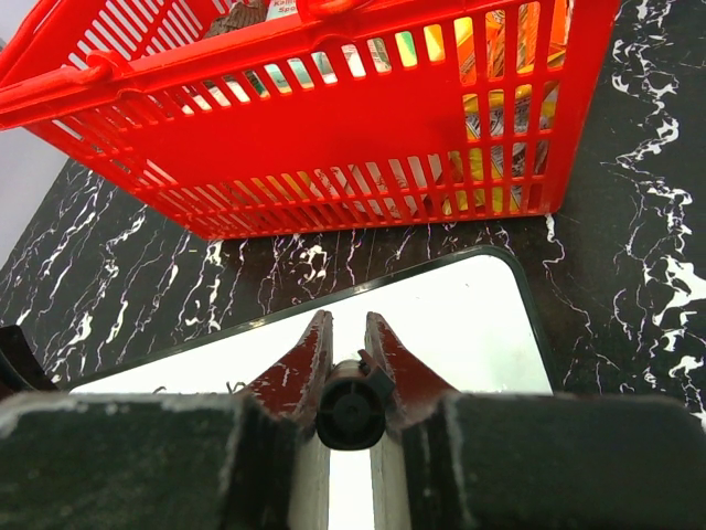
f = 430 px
What distance separates point (536, 107) from the camera?
257 millimeters
Estimate the camera's range to point (384, 349).
107 millimeters
Find the distance between point (342, 59) and point (252, 117).
84 millimeters
please estimate depth for point (34, 112)
300 millimeters
Estimate the real-world distance between point (248, 160) and point (536, 107).
211 millimeters
how much deeper in the frame is point (252, 117) than point (342, 59)
53 millimeters
I want to know how far point (248, 160) is from the camera.
341 millimeters
